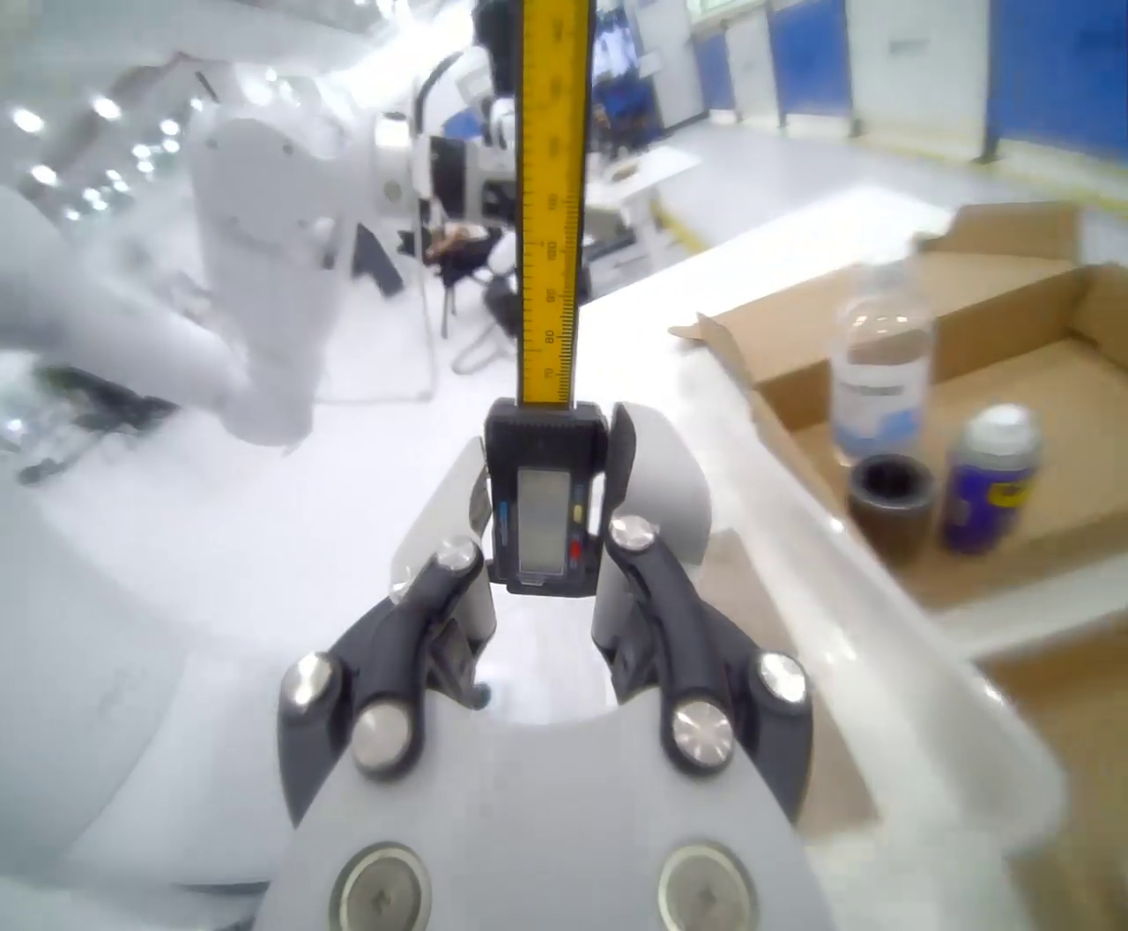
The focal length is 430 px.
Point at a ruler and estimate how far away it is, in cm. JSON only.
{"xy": [558, 30], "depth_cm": 7.6}
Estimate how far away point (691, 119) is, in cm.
472.9
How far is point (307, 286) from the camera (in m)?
0.357
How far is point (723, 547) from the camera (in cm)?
36.6
